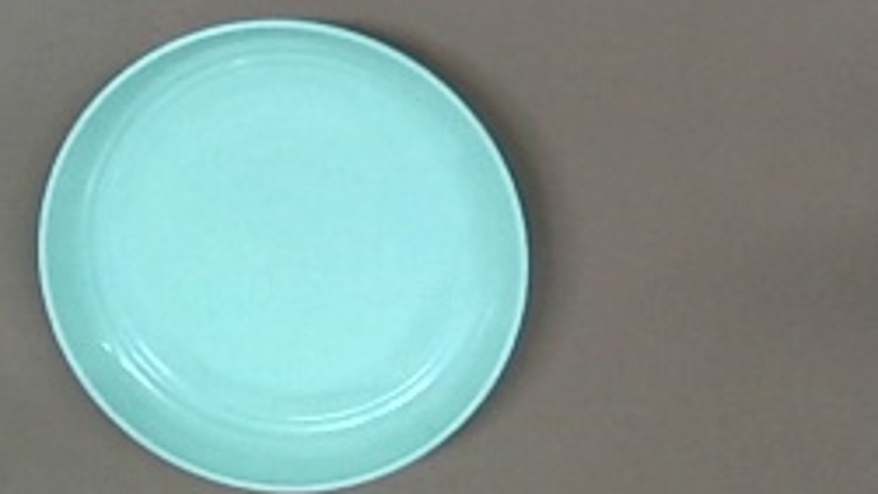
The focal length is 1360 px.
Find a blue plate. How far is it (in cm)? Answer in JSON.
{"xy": [285, 254], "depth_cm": 56.9}
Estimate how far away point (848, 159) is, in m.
0.562
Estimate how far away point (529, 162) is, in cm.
56.5
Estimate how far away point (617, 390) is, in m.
0.580
